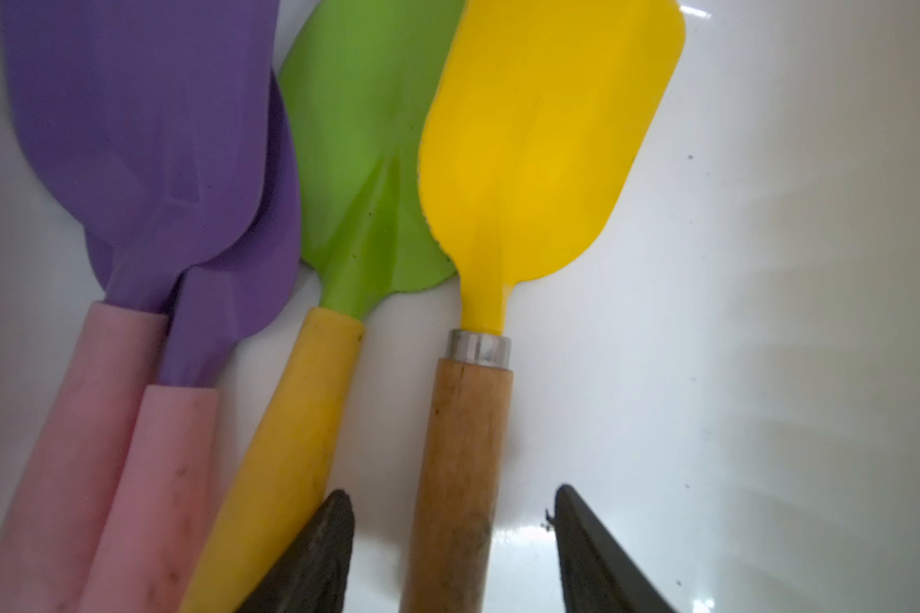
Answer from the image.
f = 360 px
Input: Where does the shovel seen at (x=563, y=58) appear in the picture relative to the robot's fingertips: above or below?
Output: above
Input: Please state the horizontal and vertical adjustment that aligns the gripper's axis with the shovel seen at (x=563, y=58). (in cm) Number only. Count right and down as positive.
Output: 2.8, -9.9
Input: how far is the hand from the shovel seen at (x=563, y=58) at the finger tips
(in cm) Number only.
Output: 11.2
